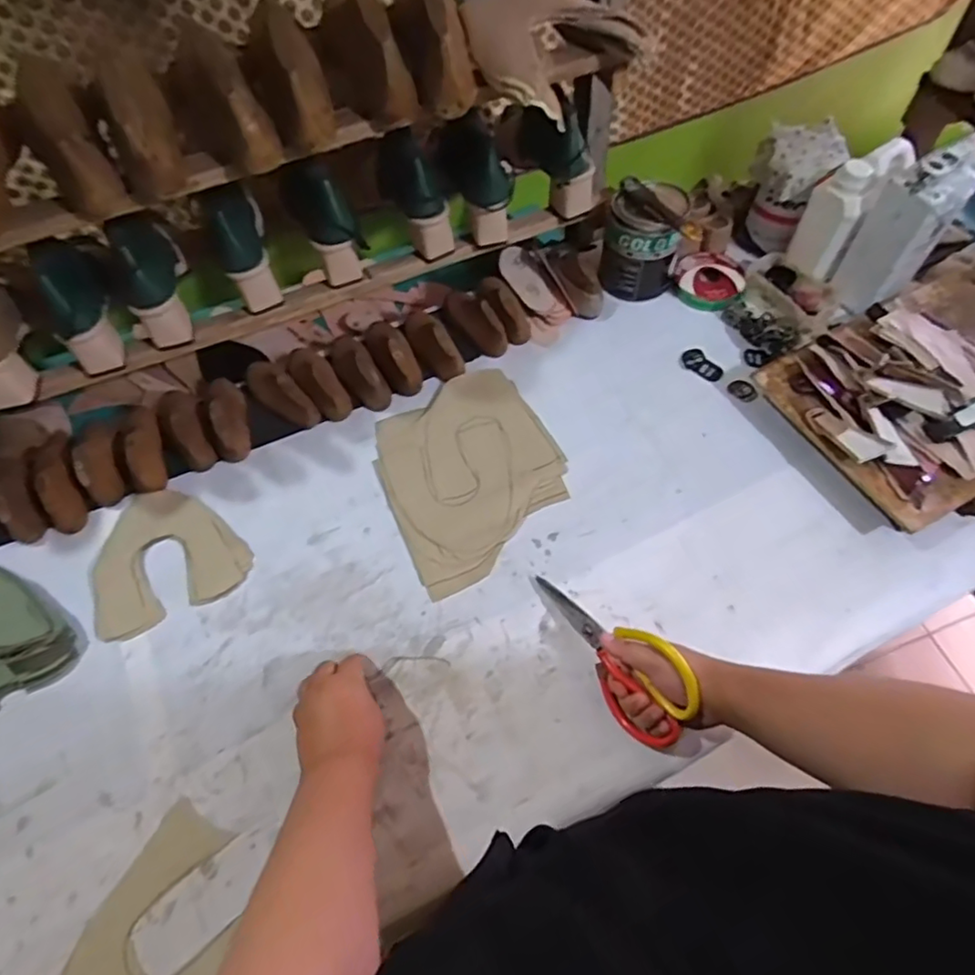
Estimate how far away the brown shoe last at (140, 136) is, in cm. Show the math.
Opposite edges: (117, 54), (166, 198)
Physical size ≈ 14.9 cm
Apparent size = √((166 − 117)² + (198 − 54)²) = 152 px
Focal length ≈ 610 px
Depth = focal length × physical size / apparent size = 610 × 14.9 / 152 = 59.8 cm
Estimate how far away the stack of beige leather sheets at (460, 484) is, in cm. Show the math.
Opposite edges: (392, 416), (486, 577)
Physical size ≈ 23.7 cm
Apparent size = √((486 − 392)² + (577 − 416)²) = 186 px
Depth = focal length × physical size / apparent size = 610 × 23.7 / 186 = 77.7 cm
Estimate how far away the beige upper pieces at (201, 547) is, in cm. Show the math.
Opposite edges: (93, 565), (252, 565)
Physical size ≈ 19.2 cm
Apparent size = 252 − 93 = 159 px
Depth = focal length × physical size / apparent size = 610 × 19.2 / 159 = 73.7 cm
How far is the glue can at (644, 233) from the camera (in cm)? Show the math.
Opposite edges: (656, 181), (625, 300)
Physical size ≈ 17.5 cm
Apparent size = √((656 − 625)² + (300 − 181)²) = 123 px
Depth = focal length × physical size / apparent size = 610 × 17.5 / 123 = 86.8 cm
